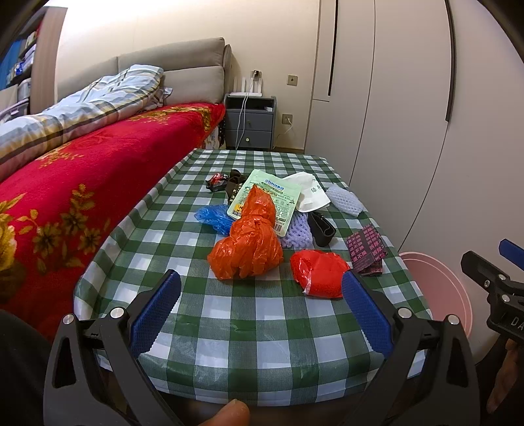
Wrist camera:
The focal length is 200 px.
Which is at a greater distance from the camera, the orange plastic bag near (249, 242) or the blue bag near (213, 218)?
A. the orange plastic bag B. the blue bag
B

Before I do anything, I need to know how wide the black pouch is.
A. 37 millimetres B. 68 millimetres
A

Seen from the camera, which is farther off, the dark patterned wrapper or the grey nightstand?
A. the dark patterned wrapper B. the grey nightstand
B

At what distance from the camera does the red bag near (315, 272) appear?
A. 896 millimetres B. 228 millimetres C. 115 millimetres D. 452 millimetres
B

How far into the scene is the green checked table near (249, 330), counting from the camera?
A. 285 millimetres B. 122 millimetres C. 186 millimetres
C

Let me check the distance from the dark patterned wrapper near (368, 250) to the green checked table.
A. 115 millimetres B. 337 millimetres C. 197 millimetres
C

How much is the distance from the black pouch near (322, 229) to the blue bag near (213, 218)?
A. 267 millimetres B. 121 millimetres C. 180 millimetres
C

